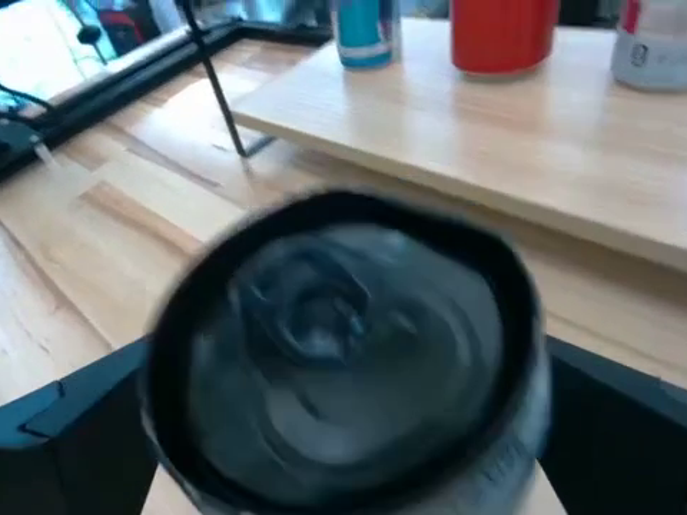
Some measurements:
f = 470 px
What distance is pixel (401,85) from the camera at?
Roughly 34.7 centimetres
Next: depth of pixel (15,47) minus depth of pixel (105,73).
Roughly 128.2 centimetres
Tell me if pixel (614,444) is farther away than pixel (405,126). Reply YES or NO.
NO
